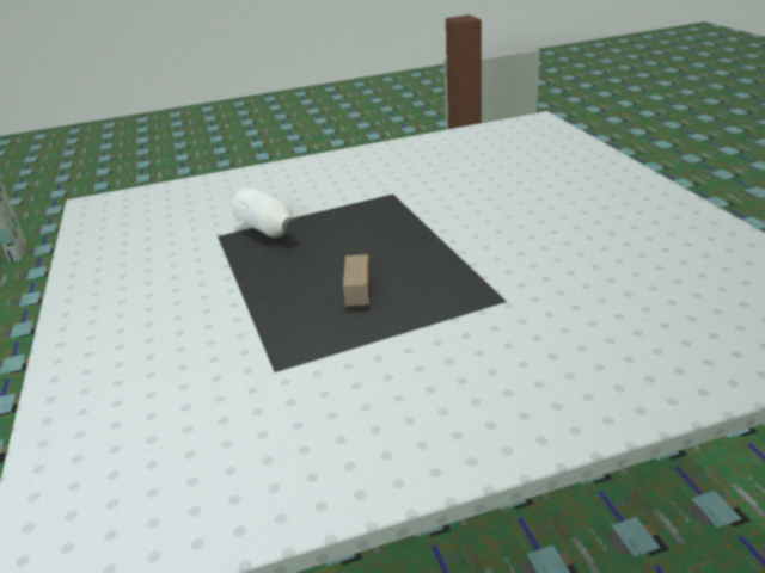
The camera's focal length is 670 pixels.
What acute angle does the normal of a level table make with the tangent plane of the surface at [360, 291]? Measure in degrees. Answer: 1
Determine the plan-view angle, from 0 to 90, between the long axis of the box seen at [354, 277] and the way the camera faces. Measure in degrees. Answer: 3
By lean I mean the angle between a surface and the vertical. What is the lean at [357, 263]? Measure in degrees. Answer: 90
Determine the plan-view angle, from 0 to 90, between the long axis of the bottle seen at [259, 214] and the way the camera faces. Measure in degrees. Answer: 40
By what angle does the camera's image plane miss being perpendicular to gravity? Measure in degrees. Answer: 58
